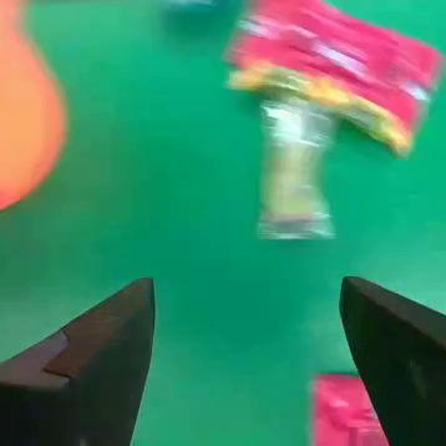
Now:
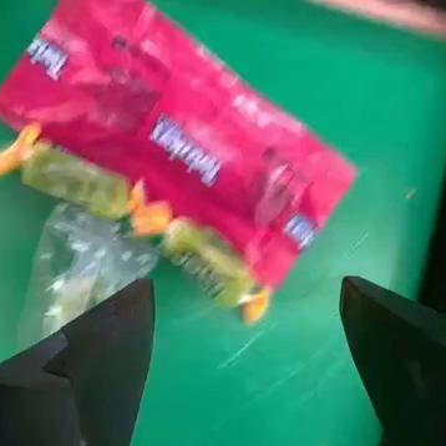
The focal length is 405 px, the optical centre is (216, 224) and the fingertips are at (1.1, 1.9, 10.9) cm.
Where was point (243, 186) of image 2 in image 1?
[374, 72]
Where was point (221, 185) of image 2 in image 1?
[361, 73]
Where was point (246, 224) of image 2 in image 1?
[382, 93]
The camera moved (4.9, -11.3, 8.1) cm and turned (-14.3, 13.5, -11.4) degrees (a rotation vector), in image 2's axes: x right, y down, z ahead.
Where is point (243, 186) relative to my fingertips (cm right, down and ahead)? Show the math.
Match in image 1: (374, 72)
Lens distortion: small
Without the rotation = (374, 72) rotated by (14.3, -13.5, 11.4) degrees = (322, -12)
Disparity in y = -12 - 186 = -198 px
Pixels from centre = -12 - 224 = -236 px
Depth = (focal length * move down - pixels from centre * move ahead) / disparity = (405 * (-11.3) - (-236) * 8.1) / (-198) = (-4576.5 - (-1911.6)) / (-198) = -2664.9 / (-198) = 13.5 cm
Right of the camera = (x - centre x) * depth / focal length = (243 - 216) * 13.5 / 405 = 0.9 cm
Down from the camera = (y - centre y) * depth / focal length = (186 - 224) * 13.5 / 405 = -1.3 cm
Offset = (right, down, depth) - fingertips = (0.9, -1.3, 13.5) - (1.1, 1.9, 10.9) = (-0.2, -3.2, 2.6) cm
Between the fingers? no
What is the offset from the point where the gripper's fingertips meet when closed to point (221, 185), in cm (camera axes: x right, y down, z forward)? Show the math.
Match in image 1: (361, 73)
Lens distortion: small
Without the rotation = (361, 73) rotated by (14.3, -13.5, 11.4) degrees = (309, -15)
Disparity in y = -15 - 185 = -200 px
Pixels from centre = -15 - 224 = -239 px
Depth = (focal length * move down - pixels from centre * move ahead) / disparity = (405 * (-11.3) - (-239) * 8.1) / (-200) = (-4576.5 - (-1935.9)) / (-200) = -2640.6 / (-200) = 13.2 cm
Right of the camera = (x - centre x) * depth / focal length = (221 - 216) * 13.2 / 405 = 0.2 cm
Down from the camera = (y - centre y) * depth / focal length = (185 - 224) * 13.2 / 405 = -1.3 cm
Offset = (right, down, depth) - fingertips = (0.2, -1.3, 13.2) - (1.1, 1.9, 10.9) = (-0.9, -3.2, 2.3) cm
Between the fingers? no
